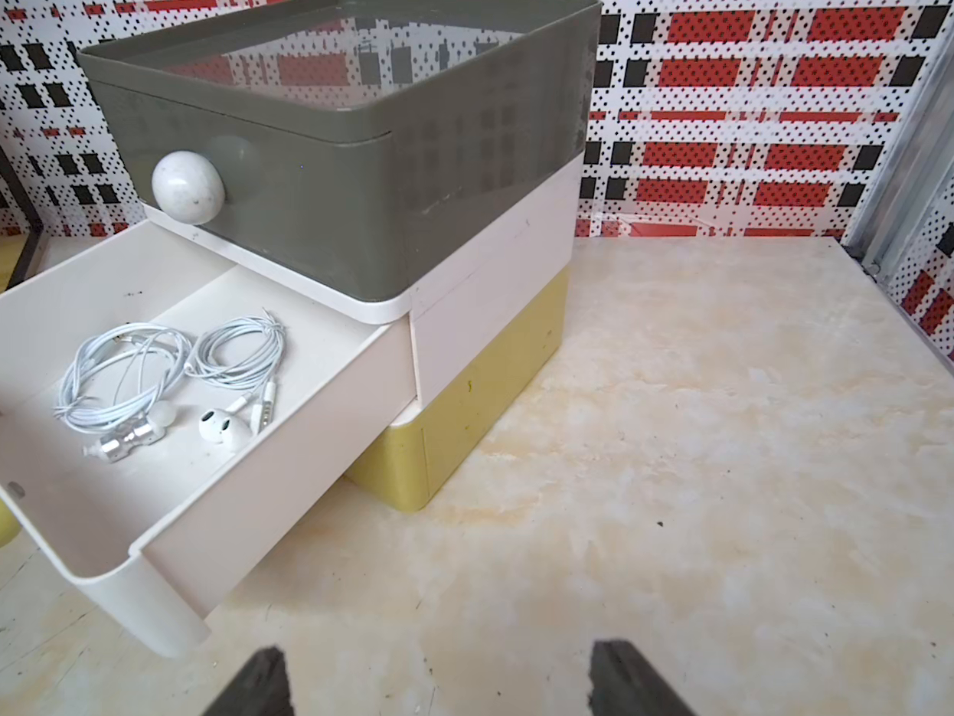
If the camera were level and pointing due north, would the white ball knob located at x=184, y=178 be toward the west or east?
west
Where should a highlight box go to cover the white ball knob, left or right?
left
